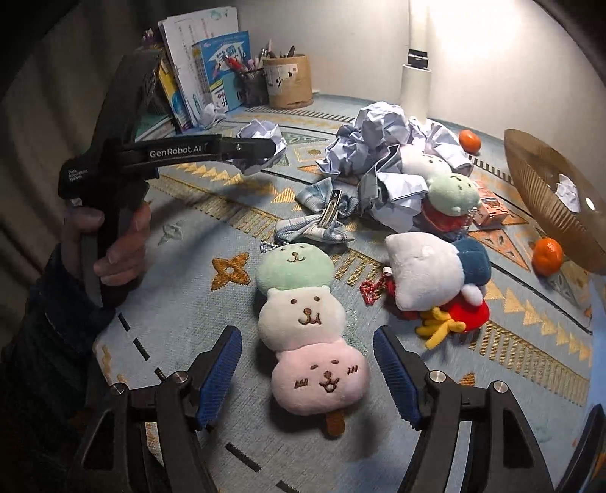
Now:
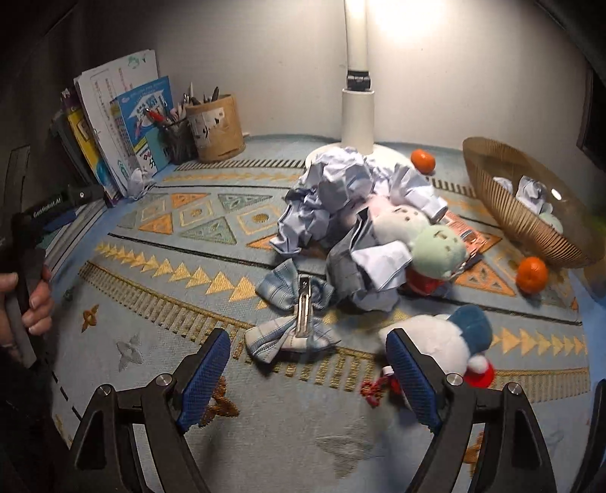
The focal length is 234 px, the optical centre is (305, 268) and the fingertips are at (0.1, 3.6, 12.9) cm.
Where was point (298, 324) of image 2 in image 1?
[322, 219]
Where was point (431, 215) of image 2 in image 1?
[453, 166]
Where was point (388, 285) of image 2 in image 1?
[402, 202]
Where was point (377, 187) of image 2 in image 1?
[415, 141]
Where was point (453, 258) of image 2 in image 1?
[464, 198]
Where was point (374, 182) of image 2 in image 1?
[411, 135]
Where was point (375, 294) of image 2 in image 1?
[390, 208]
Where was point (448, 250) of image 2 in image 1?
[460, 189]
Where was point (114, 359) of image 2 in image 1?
[157, 237]
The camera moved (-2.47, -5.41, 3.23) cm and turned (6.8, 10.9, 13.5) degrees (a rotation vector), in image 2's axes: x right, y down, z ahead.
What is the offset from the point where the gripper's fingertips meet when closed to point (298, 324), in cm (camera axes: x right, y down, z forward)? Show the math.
Match in image 1: (322, 219)
Lens distortion: small
Without the rotation = (322, 219) rotated by (-6.8, -10.9, -13.5) degrees = (269, 250)
Disparity in y = 250 − 324 = -74 px
Pixels from centre = 250 − 268 = -18 px
Depth = (focal length × move down − pixels from centre × move ahead) ÷ disparity = (234 × (-5.41) − (-18) × 3.23) ÷ (-74) = (-1265.94 − (-58.14)) ÷ (-74) = -1207.8 ÷ (-74) = 16.3 cm
Right of the camera = (x − centre x) × depth ÷ focal length = (298 − 305) × 16.3 ÷ 234 = -0.5 cm
Down from the camera = (y − centre y) × depth ÷ focal length = (324 − 268) × 16.3 ÷ 234 = 3.9 cm
From the fingertips = (right, down, depth) − fingertips = (-0.5, 3.9, 16.3) − (0.1, 3.6, 12.9) = (-0.6, 0.3, 3.4) cm
If I closed now, would that point be between the fingertips? no
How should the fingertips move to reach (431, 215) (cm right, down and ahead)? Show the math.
Match in image 1: (453, 166)
Lens distortion: too large to triangulate
Depth by eye ≈ 16.9 cm
Right of the camera ≈ 10.3 cm
Down from the camera ≈ -4.3 cm
From the fingertips = (right, down, depth) − fingertips = (10.3, -4.3, 16.9) − (0.1, 3.6, 12.9) = (10.2, -7.9, 4.0) cm
If I closed now, would that point be between the fingertips? no
